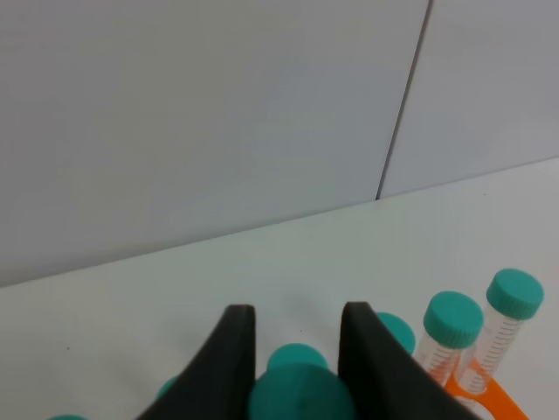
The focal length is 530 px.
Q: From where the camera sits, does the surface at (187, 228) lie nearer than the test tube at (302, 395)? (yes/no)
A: no
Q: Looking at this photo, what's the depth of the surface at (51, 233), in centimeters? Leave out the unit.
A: 37.9
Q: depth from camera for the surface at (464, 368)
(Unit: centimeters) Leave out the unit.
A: 26.9
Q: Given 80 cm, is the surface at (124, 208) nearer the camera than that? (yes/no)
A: yes
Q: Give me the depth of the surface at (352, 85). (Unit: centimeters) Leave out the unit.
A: 43.2
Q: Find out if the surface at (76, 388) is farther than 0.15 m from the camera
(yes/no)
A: yes
